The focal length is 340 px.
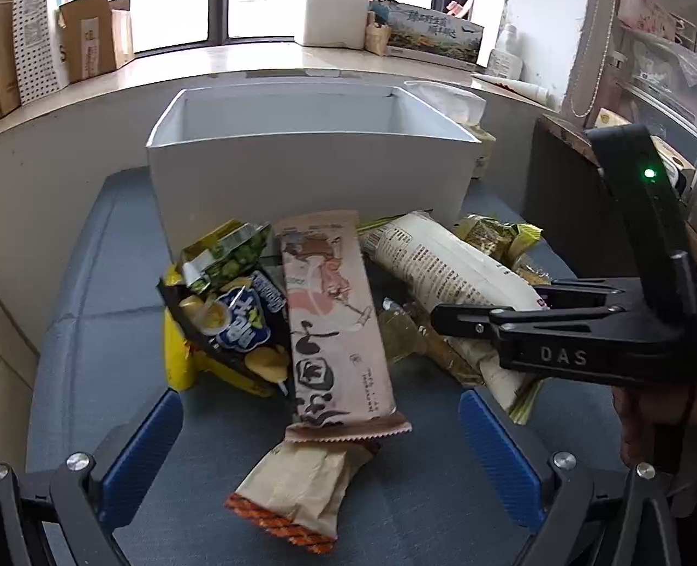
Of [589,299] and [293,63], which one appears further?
[293,63]

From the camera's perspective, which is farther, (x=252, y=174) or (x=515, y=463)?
(x=252, y=174)

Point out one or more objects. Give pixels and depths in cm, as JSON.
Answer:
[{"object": "small tan pack", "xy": [297, 493], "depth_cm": 15.2}, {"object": "dark chips bag", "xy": [226, 318], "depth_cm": 19.4}, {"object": "pink snack bar pack", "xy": [335, 318], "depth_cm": 21.2}, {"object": "table", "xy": [101, 351], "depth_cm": 20.5}, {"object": "white box", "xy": [308, 171], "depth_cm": 25.7}]

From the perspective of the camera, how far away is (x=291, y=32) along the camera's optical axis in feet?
2.636

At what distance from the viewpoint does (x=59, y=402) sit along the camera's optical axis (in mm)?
167

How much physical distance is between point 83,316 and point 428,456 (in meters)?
0.295

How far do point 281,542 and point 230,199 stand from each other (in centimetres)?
24.8

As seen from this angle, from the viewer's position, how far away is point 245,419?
195 mm

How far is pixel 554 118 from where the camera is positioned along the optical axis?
1.929ft

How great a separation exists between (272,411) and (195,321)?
76mm

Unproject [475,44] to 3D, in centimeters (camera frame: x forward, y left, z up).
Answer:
(72.2, -37.2, 67.0)

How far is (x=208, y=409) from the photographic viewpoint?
0.639ft

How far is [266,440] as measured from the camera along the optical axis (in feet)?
0.616

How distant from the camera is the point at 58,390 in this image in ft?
0.567

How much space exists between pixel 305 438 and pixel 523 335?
0.397ft

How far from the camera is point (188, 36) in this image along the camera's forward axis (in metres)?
0.692

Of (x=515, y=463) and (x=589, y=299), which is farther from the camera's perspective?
(x=589, y=299)

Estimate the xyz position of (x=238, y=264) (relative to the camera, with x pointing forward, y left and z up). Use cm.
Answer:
(19.7, 6.7, 1.2)
